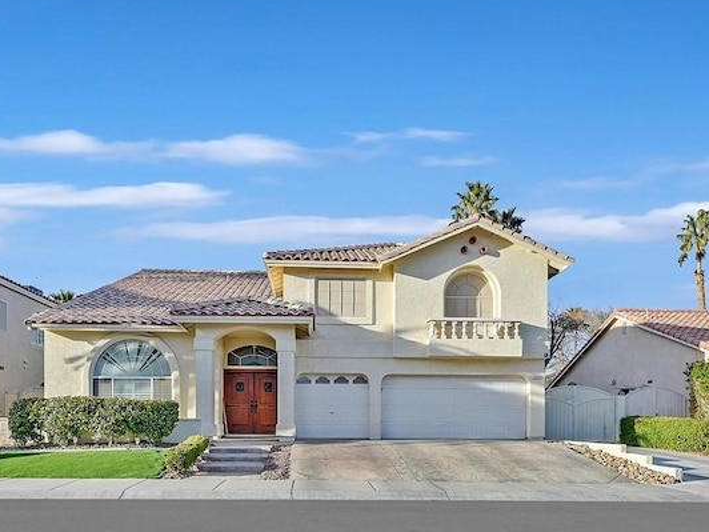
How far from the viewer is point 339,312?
101 feet

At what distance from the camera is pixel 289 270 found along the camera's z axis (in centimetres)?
3051

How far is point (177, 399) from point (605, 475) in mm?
12984

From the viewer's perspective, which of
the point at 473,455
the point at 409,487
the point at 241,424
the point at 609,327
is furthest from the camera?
the point at 609,327

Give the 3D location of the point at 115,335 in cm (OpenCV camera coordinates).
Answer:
(-718, 208, 3018)

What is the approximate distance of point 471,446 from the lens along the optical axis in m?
27.8

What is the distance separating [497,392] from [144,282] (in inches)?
511

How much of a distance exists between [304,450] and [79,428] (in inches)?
257

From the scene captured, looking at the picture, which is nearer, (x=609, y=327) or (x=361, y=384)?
(x=361, y=384)

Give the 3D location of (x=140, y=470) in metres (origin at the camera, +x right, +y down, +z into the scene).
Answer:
(-4.69, 4.47, 22.01)

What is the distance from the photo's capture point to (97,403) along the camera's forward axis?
28119 mm

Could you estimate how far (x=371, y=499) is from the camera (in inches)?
756

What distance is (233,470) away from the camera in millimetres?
23536

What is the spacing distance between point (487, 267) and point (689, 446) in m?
7.99

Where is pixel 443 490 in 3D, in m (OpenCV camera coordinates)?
(1.83, 4.61, 20.73)

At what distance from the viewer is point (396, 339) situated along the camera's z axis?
3062cm

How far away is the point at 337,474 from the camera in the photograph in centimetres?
2280

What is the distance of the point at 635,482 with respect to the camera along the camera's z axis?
74.4 ft

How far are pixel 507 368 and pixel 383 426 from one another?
13.9 feet

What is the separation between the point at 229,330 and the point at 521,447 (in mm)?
8832

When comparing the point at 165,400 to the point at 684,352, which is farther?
the point at 684,352

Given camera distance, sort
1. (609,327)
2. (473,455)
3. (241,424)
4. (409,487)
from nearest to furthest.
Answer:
(409,487) → (473,455) → (241,424) → (609,327)
